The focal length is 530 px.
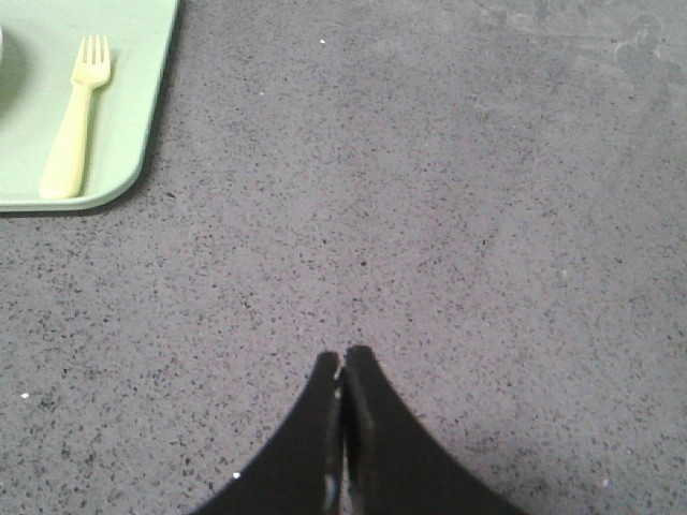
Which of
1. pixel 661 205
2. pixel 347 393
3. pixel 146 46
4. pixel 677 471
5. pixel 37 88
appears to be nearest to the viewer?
pixel 347 393

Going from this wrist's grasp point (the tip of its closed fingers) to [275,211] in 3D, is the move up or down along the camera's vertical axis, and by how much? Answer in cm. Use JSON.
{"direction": "up", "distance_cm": 5.2}

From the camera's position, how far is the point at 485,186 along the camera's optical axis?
1.106ft

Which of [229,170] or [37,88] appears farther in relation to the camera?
[37,88]

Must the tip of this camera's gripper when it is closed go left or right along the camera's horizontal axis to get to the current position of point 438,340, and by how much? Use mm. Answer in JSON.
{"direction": "right", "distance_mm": 47}

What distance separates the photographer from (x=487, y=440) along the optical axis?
0.240 m

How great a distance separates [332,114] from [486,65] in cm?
13.8

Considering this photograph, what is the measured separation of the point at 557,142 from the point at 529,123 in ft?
0.079

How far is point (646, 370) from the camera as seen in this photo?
26.4cm

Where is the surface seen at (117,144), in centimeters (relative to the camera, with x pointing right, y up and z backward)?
(-14.3, 6.5, -34.2)

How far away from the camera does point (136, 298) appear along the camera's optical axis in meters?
0.276

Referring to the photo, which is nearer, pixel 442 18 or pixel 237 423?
pixel 237 423

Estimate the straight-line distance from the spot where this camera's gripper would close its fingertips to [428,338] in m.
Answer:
0.159

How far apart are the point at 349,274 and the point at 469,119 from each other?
6.37 inches

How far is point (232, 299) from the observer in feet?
0.912

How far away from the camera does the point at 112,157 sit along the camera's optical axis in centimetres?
33.5

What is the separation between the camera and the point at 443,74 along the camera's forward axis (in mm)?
409

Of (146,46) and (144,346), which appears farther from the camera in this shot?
(146,46)

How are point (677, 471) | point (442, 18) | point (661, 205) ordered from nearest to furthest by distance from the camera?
point (677, 471), point (661, 205), point (442, 18)

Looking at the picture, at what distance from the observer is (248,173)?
335 millimetres

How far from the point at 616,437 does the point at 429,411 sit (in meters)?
0.085

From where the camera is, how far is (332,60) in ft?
1.358

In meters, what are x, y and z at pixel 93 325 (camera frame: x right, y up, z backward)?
(-0.123, -0.040, -0.265)

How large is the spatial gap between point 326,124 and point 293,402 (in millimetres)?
198

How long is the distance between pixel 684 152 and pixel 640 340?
6.53 inches

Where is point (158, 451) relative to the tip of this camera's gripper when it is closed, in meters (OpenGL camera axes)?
(-0.082, -0.057, -0.114)

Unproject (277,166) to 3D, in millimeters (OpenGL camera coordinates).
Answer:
(-40, 50, -340)
